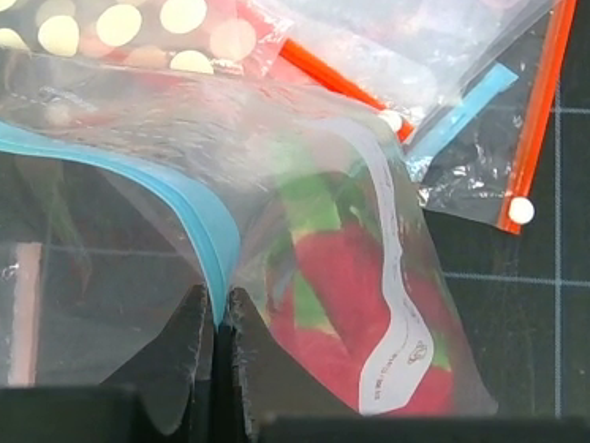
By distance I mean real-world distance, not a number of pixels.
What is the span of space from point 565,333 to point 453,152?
4.88 inches

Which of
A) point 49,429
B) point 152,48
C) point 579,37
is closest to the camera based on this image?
point 49,429

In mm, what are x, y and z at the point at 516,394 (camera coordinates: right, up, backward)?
(126, -100, -369)

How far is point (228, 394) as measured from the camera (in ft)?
0.274

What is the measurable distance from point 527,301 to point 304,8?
0.228m

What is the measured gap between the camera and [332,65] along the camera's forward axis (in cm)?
39.4

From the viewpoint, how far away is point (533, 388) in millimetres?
370

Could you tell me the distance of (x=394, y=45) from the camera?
401 millimetres

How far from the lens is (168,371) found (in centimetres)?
9.0

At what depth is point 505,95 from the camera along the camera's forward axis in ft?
1.304

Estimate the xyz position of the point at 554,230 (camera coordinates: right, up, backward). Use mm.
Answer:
(154, -5, -388)

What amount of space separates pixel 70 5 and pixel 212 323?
0.336m

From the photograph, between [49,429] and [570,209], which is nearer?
[49,429]

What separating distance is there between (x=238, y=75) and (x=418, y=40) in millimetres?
119

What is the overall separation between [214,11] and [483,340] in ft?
0.836

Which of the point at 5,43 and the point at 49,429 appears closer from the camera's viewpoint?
the point at 49,429

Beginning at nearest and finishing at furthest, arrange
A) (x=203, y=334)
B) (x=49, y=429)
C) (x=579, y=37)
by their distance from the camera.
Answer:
1. (x=49, y=429)
2. (x=203, y=334)
3. (x=579, y=37)

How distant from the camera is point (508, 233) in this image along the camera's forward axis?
387 millimetres

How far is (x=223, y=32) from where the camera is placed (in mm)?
376

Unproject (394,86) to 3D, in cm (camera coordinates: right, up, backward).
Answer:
(6.0, 8.3, -39.1)

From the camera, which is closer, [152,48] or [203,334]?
[203,334]

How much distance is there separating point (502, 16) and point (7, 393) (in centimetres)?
42.0

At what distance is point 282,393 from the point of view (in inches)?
3.36
